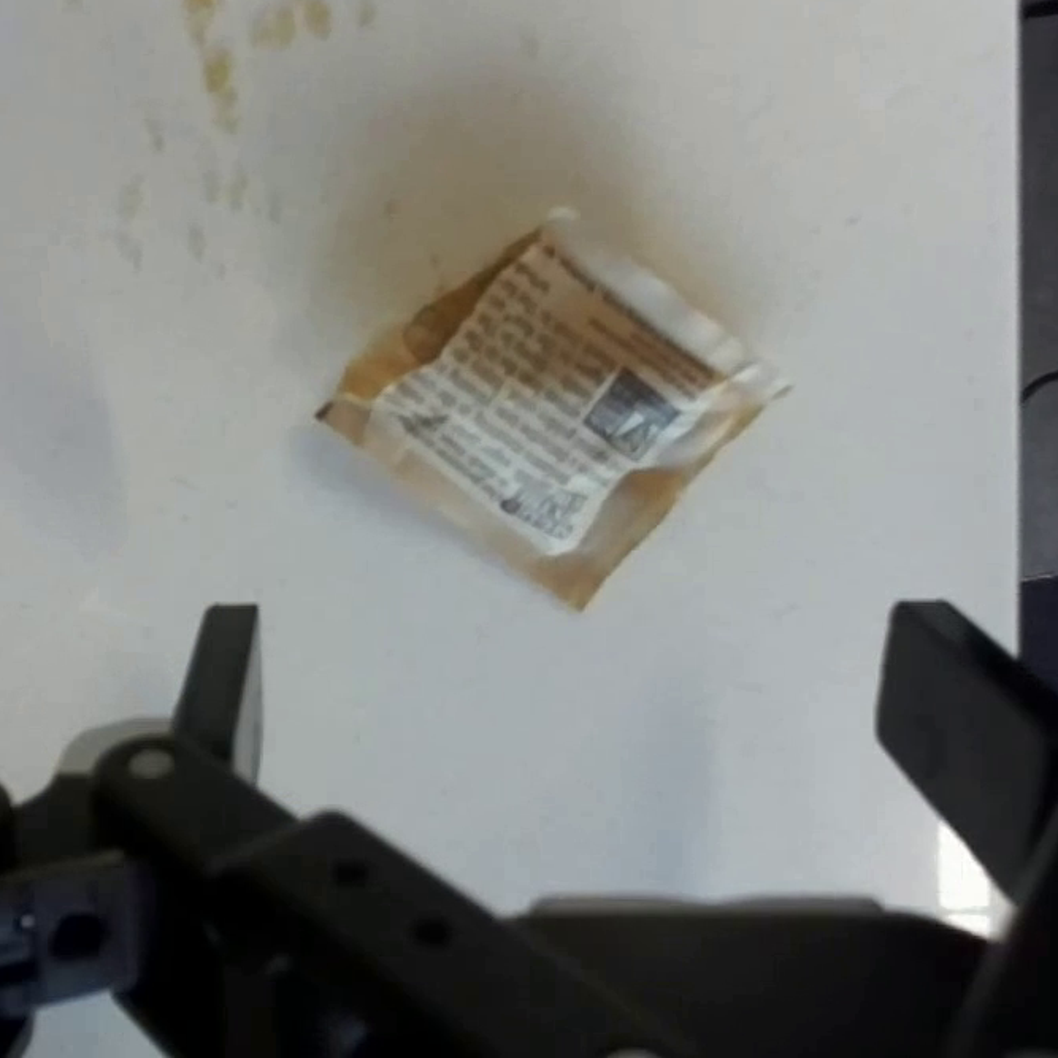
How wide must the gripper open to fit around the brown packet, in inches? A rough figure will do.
2 inches
